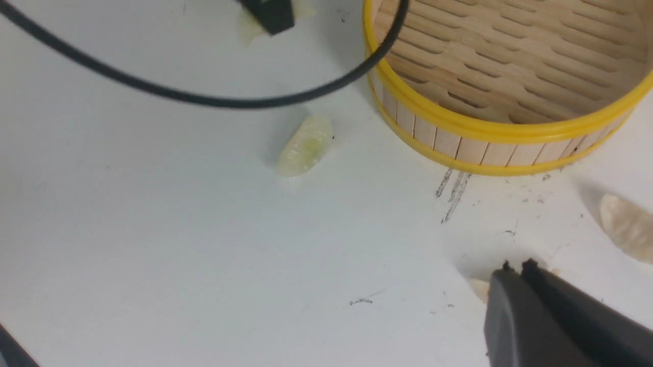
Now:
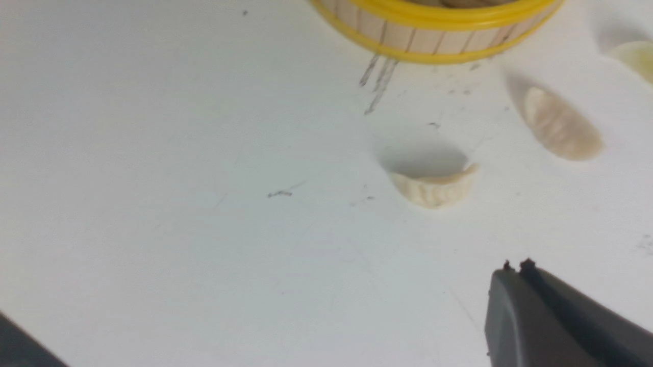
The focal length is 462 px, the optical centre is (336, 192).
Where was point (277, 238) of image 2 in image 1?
[359, 343]
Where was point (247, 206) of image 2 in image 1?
[330, 310]
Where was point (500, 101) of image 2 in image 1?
[575, 208]
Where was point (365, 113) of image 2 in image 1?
[442, 221]
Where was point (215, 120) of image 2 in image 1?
[302, 228]
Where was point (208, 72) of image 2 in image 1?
[296, 186]
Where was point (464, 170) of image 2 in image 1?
hidden
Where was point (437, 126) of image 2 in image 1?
[515, 233]
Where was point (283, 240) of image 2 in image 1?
[366, 346]
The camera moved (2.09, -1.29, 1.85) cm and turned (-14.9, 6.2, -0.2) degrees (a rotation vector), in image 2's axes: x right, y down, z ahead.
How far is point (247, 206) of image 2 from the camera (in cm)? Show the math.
In image 1: (330, 310)
Lens distortion: small
With the camera's turn undone = (330, 310) rotated by (14.9, -6.2, 0.2) degrees = (280, 188)
Disparity in x = 280 - 247 = 33 px
Pixels from centre = 280 - 336 = -56 px
Depth = (focal length * move right - pixels from centre * move ahead) / disparity = (462 * 2.09 - (-56) * 1.85) / 33 = (965.58 - (-103.6)) / 33 = 1069.18 / 33 = 32.4 cm
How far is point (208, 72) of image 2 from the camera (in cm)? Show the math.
In image 1: (296, 186)
Lens distortion: small
With the camera's turn undone = (296, 186) rotated by (14.9, -6.2, 0.2) degrees = (242, 61)
Disparity in x = 242 - 208 = 34 px
Pixels from centre = 242 - 336 = -94 px
Depth = (focal length * move right - pixels from centre * move ahead) / disparity = (462 * 2.09 - (-94) * 1.85) / 34 = (965.58 - (-173.9)) / 34 = 1139.48 / 34 = 33.5 cm
